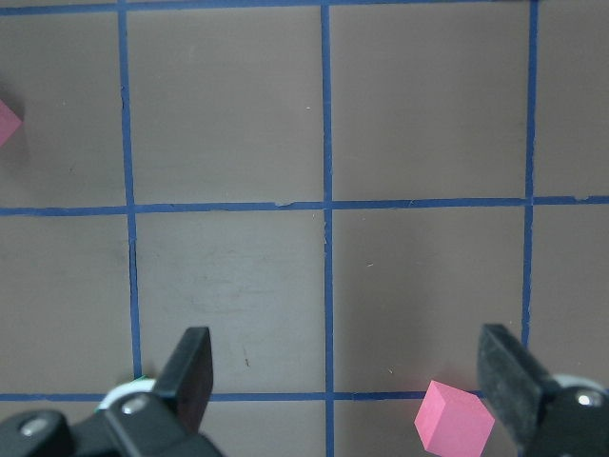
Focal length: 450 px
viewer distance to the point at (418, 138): 523 millimeters.
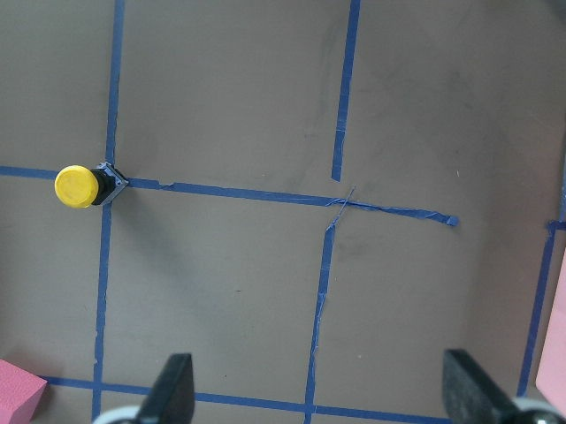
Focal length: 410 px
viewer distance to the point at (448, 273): 445 millimeters.
